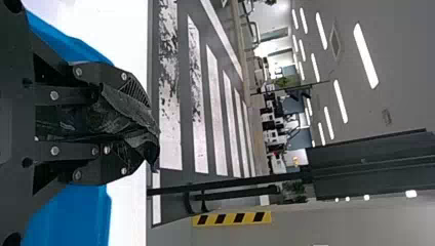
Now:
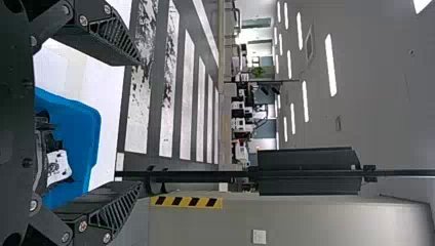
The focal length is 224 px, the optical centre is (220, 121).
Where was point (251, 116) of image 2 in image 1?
[283, 127]
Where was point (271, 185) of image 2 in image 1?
[329, 185]
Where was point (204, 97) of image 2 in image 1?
[233, 112]
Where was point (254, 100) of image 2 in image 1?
[284, 110]
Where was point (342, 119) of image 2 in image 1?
[390, 111]
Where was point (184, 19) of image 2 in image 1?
[203, 36]
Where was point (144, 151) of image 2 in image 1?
[179, 167]
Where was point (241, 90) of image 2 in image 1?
[269, 102]
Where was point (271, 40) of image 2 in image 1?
[291, 49]
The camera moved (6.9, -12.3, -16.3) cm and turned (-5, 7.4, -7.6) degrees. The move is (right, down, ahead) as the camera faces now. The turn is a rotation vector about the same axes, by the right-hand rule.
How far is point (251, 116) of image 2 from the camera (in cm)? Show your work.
In image 1: (283, 127)
Lens distortion: small
With the camera's turn undone = (283, 127) rotated by (5, -7.4, 7.6) degrees = (253, 114)
Disparity in x = 253 - 251 = 2 px, too small to triangulate
Depth ≈ 1045.9 cm
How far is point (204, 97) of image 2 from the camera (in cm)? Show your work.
In image 1: (233, 112)
Lens distortion: small
With the camera's turn undone = (233, 112) rotated by (5, -7.4, 7.6) degrees = (206, 92)
Disparity in y = 92 - 97 = -5 px, too small to triangulate
Depth ≈ 518.2 cm
